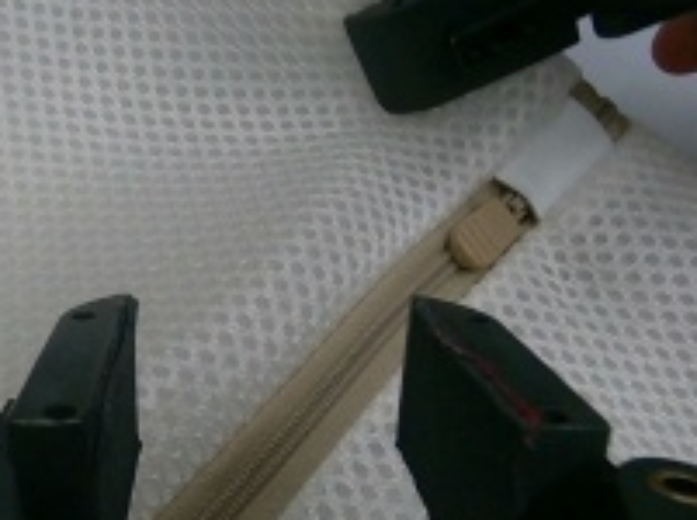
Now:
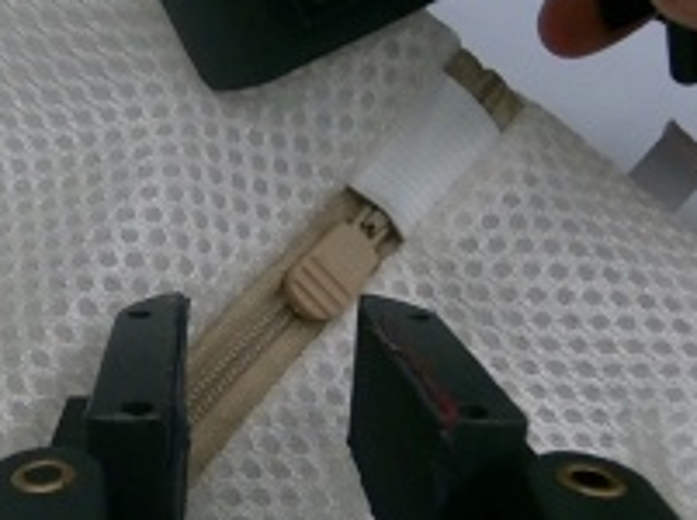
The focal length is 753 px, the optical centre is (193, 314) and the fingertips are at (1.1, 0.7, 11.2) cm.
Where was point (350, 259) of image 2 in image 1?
[499, 228]
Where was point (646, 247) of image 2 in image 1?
out of view
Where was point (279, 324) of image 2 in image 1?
[446, 272]
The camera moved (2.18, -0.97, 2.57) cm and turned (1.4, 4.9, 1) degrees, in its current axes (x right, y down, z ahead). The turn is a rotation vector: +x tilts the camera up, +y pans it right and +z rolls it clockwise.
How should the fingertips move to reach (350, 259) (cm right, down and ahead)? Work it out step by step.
Same point in image 1: (499, 228)
Lens distortion: small
Corrected for the turn = (499, 228) rotated by (-1.4, -4.9, -1) degrees = (424, 244)
Parallax in x = 424 - 350 = 74 px
Pixels from centre = 424 - 193 = 231 px
Depth = (focal length · move right - pixels from centre · move ahead) / parallax = (753 · 2.18 - 231 · 2.57) / 74 = (1641.54 - 593.67) / 74 = 1047.87 / 74 = 14.2 cm
Right of the camera = (x - centre x) · depth / focal length = (350 - 193) · 14.2 / 753 = 3.0 cm
Down from the camera = (y - centre y) · depth / focal length = (259 - 314) · 14.2 / 753 = -1.0 cm
Offset = (right, down, depth) - fingertips = (3.0, -1.0, 14.2) - (1.1, 0.7, 11.2) = (1.9, -1.7, 3.0) cm
Would closing now pinch that exact spot? no
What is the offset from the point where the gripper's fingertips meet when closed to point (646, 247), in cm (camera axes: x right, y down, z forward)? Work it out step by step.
Same point in image 1: out of view, so can't triangulate
Depth by eye ≈ 13.6 cm
Right of the camera = (x - centre x) · depth / focal length = (646 - 193) · 13.6 / 753 = 8.2 cm
Down from the camera = (y - centre y) · depth / focal length = (247 - 314) · 13.6 / 753 = -1.2 cm
Offset = (right, down, depth) - fingertips = (8.2, -1.2, 13.6) - (1.1, 0.7, 11.2) = (7.1, -1.9, 2.4) cm
Would closing now pinch that exact spot? no
